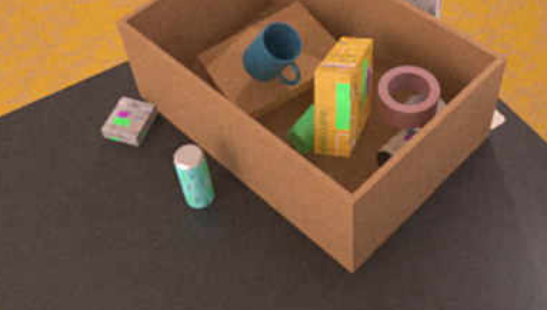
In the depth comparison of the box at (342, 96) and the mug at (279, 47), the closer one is the box.
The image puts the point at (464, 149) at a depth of 1.33 metres.
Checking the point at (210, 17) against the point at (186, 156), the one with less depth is the point at (186, 156).
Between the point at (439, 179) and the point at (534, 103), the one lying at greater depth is the point at (534, 103).
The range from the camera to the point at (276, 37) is 1.39 metres.
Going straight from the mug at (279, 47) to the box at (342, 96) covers 0.28 metres.
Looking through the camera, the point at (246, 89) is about 1.42 metres away.
